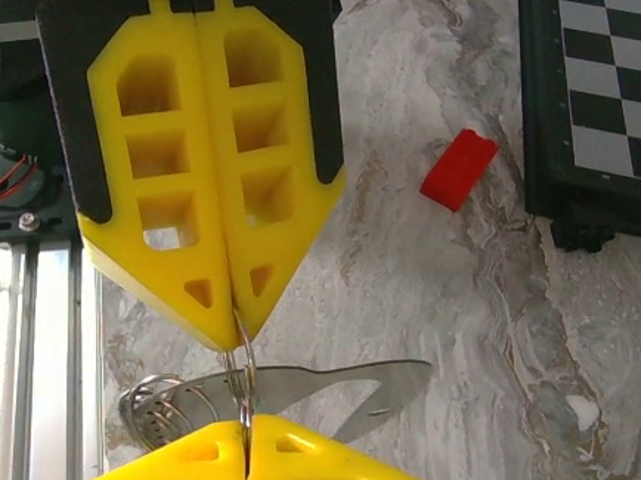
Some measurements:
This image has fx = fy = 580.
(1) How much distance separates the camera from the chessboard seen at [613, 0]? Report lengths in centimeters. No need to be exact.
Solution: Approx. 52 centimeters.
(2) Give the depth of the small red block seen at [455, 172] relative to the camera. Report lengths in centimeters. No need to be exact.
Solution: Approx. 43 centimeters.
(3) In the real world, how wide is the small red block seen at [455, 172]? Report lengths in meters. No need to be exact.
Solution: Approx. 0.03 meters.
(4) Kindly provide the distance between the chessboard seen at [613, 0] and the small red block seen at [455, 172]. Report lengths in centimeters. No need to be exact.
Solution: Approx. 26 centimeters.
